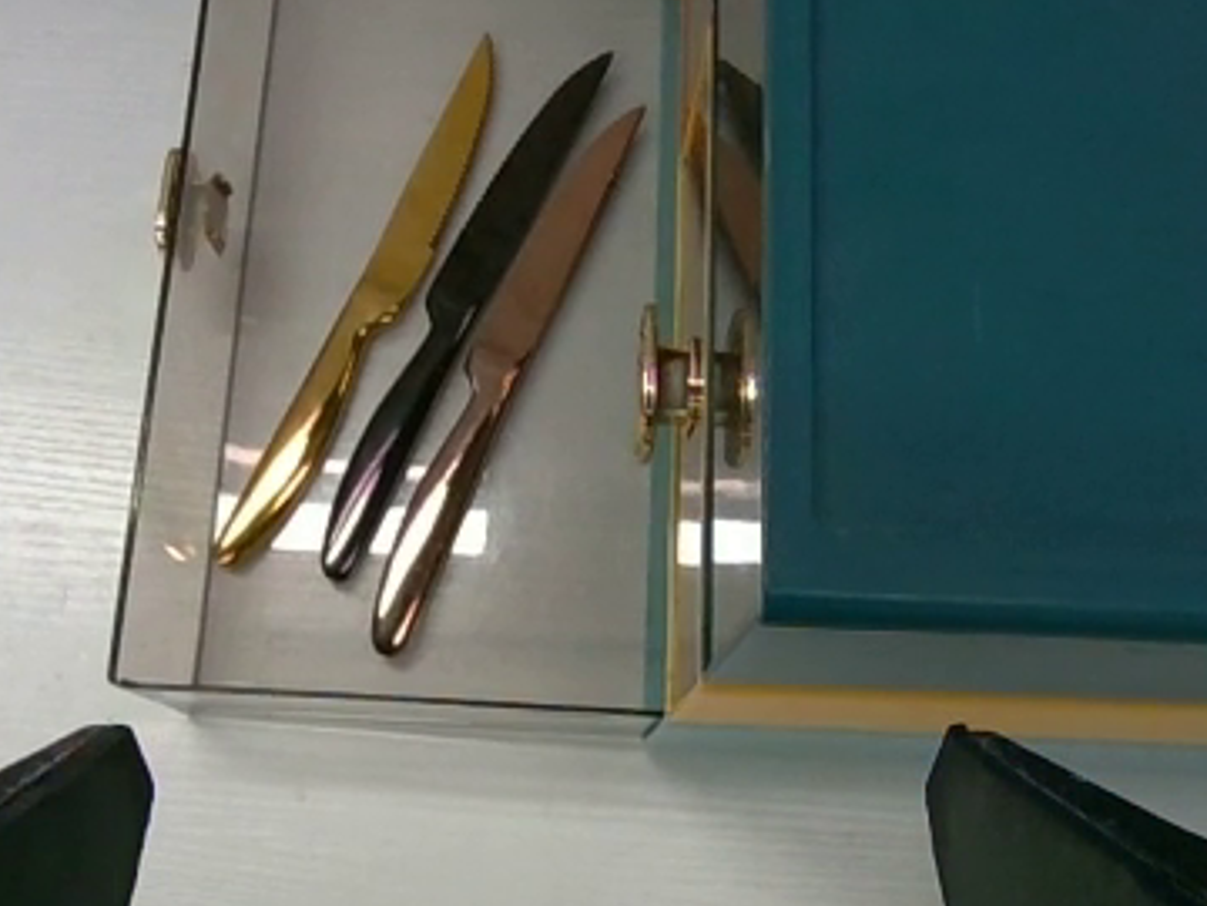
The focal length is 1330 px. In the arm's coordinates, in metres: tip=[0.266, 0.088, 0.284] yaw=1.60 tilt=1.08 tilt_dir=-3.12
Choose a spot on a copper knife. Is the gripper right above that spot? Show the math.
Copper knife: pixel (514, 343)
Spot straight below the gripper: (526, 837)
Gap right in the image ≈ -0.004 m
Gap up in the image ≈ 0.166 m
Image right, in the arm's axes = (cos(yaw), sin(yaw)) = (cos(1.60), sin(1.60)) = (-0.029, 1.000)
Image up, in the arm's axes = (-sin(yaw), cos(yaw)) = (-1.000, -0.029)
Move = gap right × image right + gap up × image up = -0.004 × (-0.029, 1.000) + 0.166 × (-1.000, -0.029) = (-0.166, -0.009) m
Target = tip + move = (0.266, 0.088) + (-0.166, -0.009) = (0.100, 0.079) m
Distance to move = √((-0.166)² + (-0.009)²) = 0.166 m
Lined up (within 0.02 m)? 0.166 ≥ 0.02, so no
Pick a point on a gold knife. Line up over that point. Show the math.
Gold knife: pixel (357, 327)
Spot straight below the gripper: (526, 837)
Gap right in the image ≈ -0.060 m
Gap up in the image ≈ 0.174 m
Image right, in the arm's axes = (cos(yaw), sin(yaw)) = (cos(1.60), sin(1.60)) = (-0.029, 1.000)
Image up, in the arm's axes = (-sin(yaw), cos(yaw)) = (-1.000, -0.029)
Move = gap right × image right + gap up × image up = -0.060 × (-0.029, 1.000) + 0.174 × (-1.000, -0.029) = (-0.172, -0.065) m
Target = tip + move = (0.266, 0.088) + (-0.172, -0.065) = (0.094, 0.023) m
Distance to move = √((-0.172)² + (-0.065)²) = 0.184 m
Lined up before moving (within 0.02 m)? 0.184 ≥ 0.02, so no
